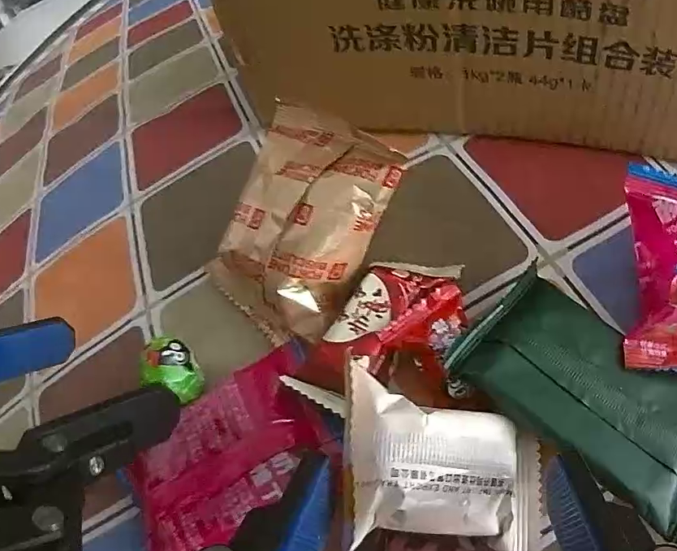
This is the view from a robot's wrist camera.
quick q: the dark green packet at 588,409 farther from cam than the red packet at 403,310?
No.
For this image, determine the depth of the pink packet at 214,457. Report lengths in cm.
Approx. 14.5 centimetres.
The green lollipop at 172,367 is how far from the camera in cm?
Approx. 16.0 centimetres.
